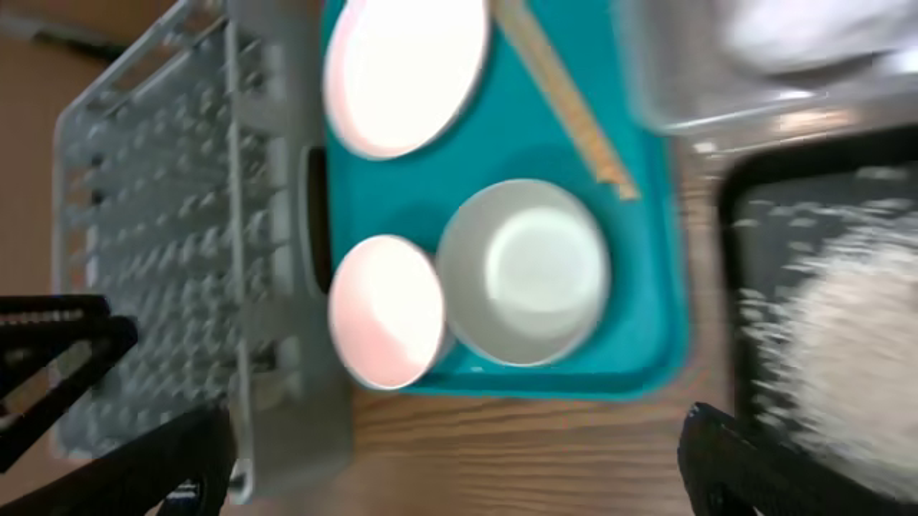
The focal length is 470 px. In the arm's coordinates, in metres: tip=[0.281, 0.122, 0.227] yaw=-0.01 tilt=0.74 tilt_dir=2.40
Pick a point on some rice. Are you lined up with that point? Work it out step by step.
Rice: at (846, 344)
Going straight down, the gripper lands at: (670, 327)
Gap right in the picture ≈ 0.084 m
Gap up in the picture ≈ -0.003 m
Picture right, in the arm's axes = (cos(yaw), sin(yaw)) = (cos(-0.01), sin(-0.01)) = (1.000, -0.010)
Picture up, in the arm's axes = (-sin(yaw), cos(yaw)) = (0.010, 1.000)
Move = gap right × picture right + gap up × picture up = 0.084 × (1.000, -0.010) + (-0.003) × (0.010, 1.000) = (0.084, -0.004) m
Target = tip + move = (0.281, 0.122) + (0.084, -0.004) = (0.365, 0.118) m
Distance to move = √(0.084² + (-0.004)²) = 0.084 m
Lined up (within 0.02 m)? 0.084 ≥ 0.02, so no
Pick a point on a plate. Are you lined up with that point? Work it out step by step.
Plate: at (406, 72)
Going straight down, the gripper lands at: (670, 327)
Gap right in the picture ≈ -0.216 m
Gap up in the picture ≈ 0.213 m
Picture right, in the arm's axes = (cos(yaw), sin(yaw)) = (cos(-0.01), sin(-0.01)) = (1.000, -0.010)
Picture up, in the arm's axes = (-sin(yaw), cos(yaw)) = (0.010, 1.000)
Move = gap right × picture right + gap up × picture up = -0.216 × (1.000, -0.010) + 0.213 × (0.010, 1.000) = (-0.214, 0.215) m
Target = tip + move = (0.281, 0.122) + (-0.214, 0.215) = (0.067, 0.337) m
Distance to move = √((-0.214)² + 0.215²) = 0.303 m
Lined up (within 0.02 m)? 0.303 ≥ 0.02, so no
